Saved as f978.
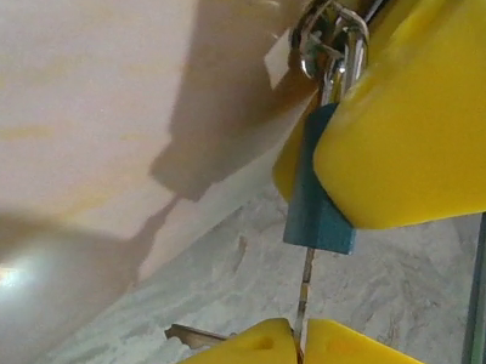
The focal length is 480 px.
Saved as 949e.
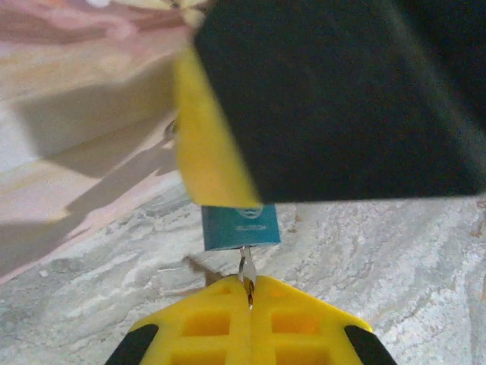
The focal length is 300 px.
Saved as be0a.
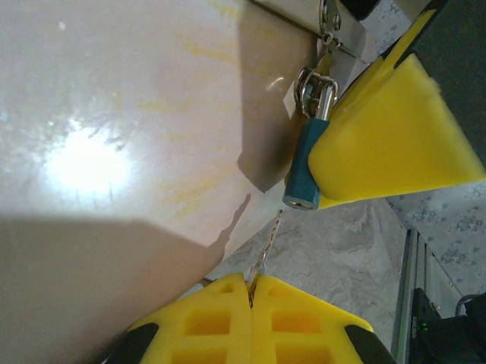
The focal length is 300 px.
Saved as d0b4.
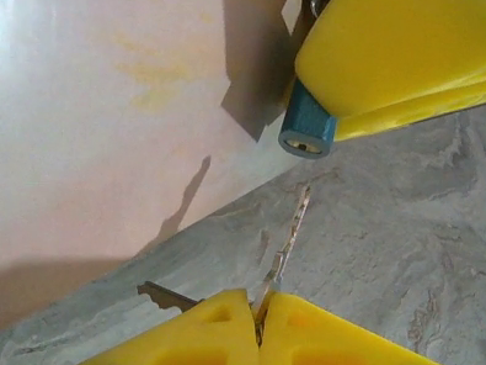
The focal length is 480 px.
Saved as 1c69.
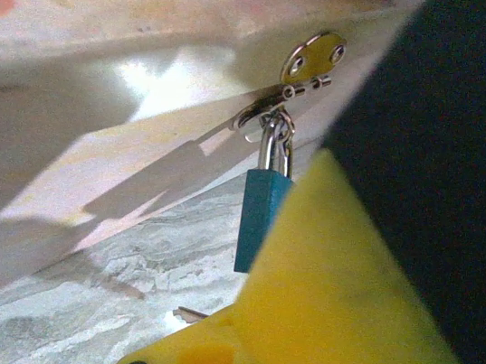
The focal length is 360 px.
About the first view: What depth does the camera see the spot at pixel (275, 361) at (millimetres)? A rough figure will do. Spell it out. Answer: Seventy-five millimetres.
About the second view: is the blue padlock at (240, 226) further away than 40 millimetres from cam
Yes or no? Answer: Yes.
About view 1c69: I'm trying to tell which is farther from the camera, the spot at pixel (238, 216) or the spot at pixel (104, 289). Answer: The spot at pixel (238, 216).
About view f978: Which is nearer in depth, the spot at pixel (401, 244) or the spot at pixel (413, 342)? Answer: The spot at pixel (413, 342).
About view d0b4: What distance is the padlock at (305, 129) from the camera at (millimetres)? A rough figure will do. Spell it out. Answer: Eighty-nine millimetres.
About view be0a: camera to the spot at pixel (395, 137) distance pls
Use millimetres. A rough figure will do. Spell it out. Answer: Sixty-eight millimetres.
